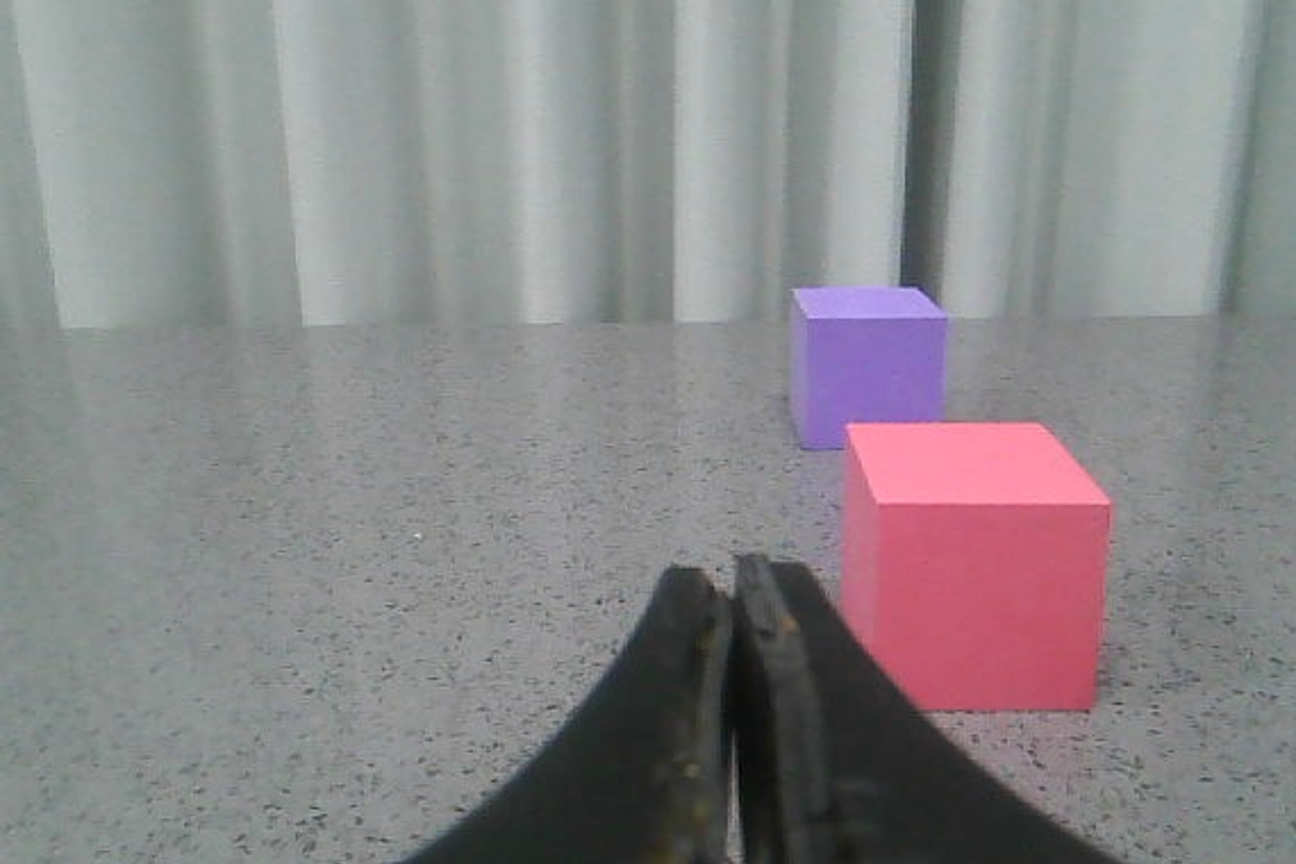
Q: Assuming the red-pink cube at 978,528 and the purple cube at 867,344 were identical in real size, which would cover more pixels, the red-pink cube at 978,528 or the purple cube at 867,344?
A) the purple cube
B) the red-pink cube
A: B)
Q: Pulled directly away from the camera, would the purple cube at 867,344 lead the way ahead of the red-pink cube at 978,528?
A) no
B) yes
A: B)
